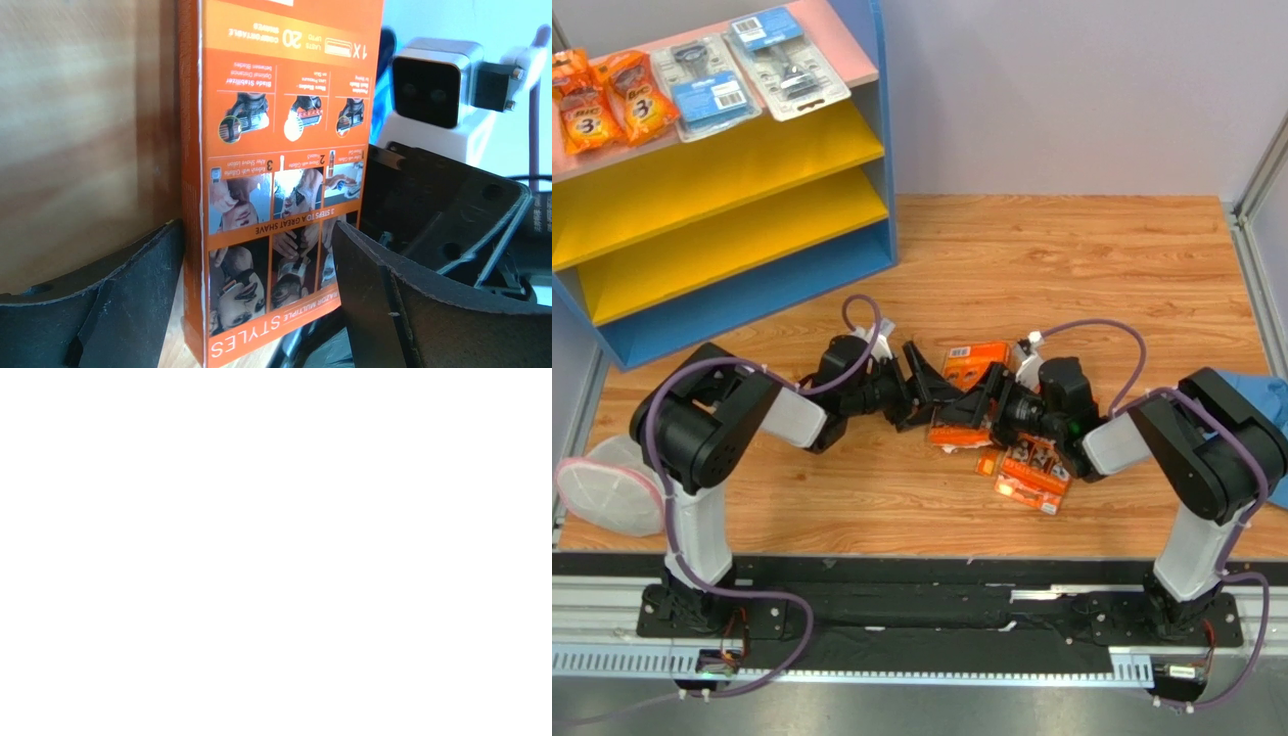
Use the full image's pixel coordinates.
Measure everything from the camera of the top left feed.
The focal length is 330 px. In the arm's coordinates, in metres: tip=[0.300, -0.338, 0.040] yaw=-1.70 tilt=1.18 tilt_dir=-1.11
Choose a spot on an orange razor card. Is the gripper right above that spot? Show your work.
Orange razor card: at (271, 177)
Going straight down, the gripper lands at: (194, 214)
Gap right in the image ≈ 0.000 m
Gap up in the image ≈ 0.026 m
Image right, in the arm's axes = (cos(yaw), sin(yaw)) = (cos(-1.70), sin(-1.70)) = (-0.129, -0.992)
Image up, in the arm's axes = (-sin(yaw), cos(yaw)) = (0.992, -0.129)
Move = gap right × image right + gap up × image up = 0.000 × (-0.129, -0.992) + 0.026 × (0.992, -0.129) = (0.026, -0.003) m
Target = tip + move = (0.300, -0.338) + (0.026, -0.003) = (0.326, -0.341) m
Length of the move = √(0.026² + (-0.003)²) = 0.026 m
Lined up (within 0.02 m)? 0.026 ≥ 0.02, so no
